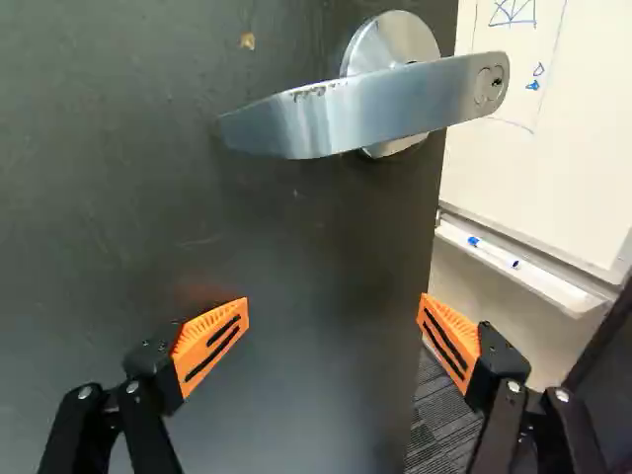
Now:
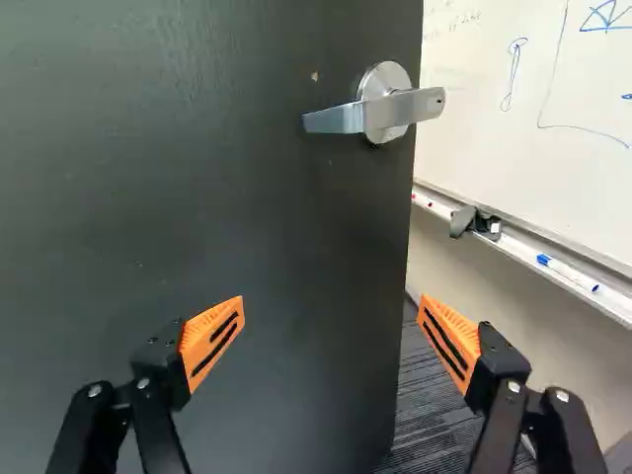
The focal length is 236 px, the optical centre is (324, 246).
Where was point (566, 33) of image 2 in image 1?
[477, 28]
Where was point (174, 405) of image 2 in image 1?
on the gripper
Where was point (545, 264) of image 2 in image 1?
[475, 245]
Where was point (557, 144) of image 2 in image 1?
[477, 135]
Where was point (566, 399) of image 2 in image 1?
on the gripper
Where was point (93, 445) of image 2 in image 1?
on the gripper
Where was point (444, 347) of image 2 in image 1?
on the gripper
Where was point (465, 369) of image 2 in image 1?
on the gripper
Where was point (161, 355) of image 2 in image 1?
on the gripper
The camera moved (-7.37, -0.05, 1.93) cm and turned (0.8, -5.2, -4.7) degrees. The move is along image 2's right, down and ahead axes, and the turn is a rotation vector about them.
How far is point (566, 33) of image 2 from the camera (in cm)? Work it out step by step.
In image 1: (477, 28)
Lens distortion: too large to triangulate
Depth ≈ 43.0 cm
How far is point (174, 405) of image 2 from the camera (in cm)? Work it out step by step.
In image 1: it moves with the camera, so can't triangulate
Depth ≈ 11.1 cm
